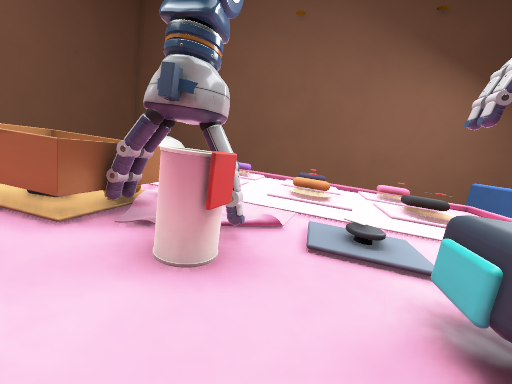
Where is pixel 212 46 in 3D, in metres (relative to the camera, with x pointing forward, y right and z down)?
(0.237, -0.044, -0.146)

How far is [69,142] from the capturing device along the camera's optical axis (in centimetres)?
22.5

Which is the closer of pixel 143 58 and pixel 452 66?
pixel 452 66

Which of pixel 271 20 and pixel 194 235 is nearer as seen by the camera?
pixel 194 235

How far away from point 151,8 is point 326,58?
1782mm

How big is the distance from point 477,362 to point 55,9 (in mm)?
2556

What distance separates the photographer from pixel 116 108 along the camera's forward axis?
228.7 centimetres

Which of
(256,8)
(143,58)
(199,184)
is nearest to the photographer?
(199,184)

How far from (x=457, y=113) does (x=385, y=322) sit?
2.354m

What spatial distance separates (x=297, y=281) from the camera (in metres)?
0.188

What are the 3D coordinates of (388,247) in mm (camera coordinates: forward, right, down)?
(274, 154, 64)

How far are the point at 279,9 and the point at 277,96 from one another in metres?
0.720

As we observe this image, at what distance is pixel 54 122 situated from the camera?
1777 millimetres

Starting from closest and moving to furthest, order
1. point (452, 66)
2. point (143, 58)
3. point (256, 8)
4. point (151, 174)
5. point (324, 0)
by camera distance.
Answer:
1. point (151, 174)
2. point (452, 66)
3. point (324, 0)
4. point (256, 8)
5. point (143, 58)

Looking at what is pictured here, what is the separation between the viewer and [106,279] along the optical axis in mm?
155

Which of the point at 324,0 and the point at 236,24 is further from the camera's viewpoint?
the point at 236,24

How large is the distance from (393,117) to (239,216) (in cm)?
214.9

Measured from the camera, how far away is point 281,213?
0.394 meters

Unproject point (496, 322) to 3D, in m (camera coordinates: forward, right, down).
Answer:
(0.111, 0.113, 0.062)

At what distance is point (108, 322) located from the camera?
121 millimetres

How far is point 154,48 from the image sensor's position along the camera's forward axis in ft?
7.761

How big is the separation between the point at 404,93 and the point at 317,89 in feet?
2.253

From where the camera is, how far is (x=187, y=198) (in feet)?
0.572
